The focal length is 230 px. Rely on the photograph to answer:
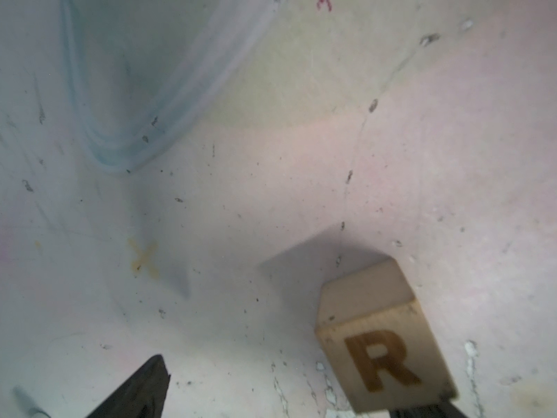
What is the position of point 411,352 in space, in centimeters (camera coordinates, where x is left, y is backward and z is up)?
(-3.7, -6.3, -3.7)

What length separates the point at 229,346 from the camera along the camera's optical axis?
0.114 meters

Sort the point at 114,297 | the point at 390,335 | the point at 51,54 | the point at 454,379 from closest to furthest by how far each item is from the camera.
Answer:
the point at 390,335 < the point at 454,379 < the point at 51,54 < the point at 114,297

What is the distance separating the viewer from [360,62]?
7.8cm

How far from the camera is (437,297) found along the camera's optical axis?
0.085m

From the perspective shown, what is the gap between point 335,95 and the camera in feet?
0.269

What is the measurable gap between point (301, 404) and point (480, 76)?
13.9cm

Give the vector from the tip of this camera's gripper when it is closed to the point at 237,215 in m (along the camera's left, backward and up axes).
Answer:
(0.016, -0.008, 0.053)

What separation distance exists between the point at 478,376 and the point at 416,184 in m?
0.072

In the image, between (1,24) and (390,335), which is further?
(1,24)

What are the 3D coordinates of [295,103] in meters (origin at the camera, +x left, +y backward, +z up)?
(-0.006, -0.086, 0.035)

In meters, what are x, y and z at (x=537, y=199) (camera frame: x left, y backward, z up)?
(-0.078, -0.073, 0.003)

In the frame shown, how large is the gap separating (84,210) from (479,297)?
181 mm

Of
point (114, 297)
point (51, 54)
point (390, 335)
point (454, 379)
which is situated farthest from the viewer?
point (114, 297)

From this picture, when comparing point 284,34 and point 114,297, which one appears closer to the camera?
point 284,34

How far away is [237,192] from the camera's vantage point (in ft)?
0.322

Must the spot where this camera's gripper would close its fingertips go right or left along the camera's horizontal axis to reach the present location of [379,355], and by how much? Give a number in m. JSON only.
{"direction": "right", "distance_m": 0.031}

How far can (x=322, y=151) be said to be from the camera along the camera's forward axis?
86 mm

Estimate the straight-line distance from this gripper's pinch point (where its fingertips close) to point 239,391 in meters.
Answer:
0.047

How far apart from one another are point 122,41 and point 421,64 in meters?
0.113

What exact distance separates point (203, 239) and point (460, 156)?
0.101 m

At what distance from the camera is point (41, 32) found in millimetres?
109

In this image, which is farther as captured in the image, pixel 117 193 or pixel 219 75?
pixel 117 193

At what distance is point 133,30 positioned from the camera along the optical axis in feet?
0.318

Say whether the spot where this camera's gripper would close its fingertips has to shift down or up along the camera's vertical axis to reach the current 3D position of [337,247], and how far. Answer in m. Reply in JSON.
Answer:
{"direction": "up", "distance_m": 0.042}

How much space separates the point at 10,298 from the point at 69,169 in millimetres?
121

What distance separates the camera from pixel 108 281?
129 mm
